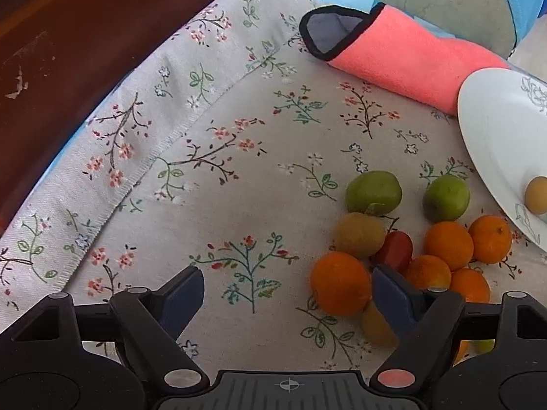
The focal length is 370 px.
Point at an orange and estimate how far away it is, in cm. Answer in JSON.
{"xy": [340, 282], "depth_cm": 17.3}
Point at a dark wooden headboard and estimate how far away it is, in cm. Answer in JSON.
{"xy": [31, 0], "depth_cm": 12.9}
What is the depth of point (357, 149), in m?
0.26
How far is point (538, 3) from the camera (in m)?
0.33
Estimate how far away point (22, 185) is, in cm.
17.9
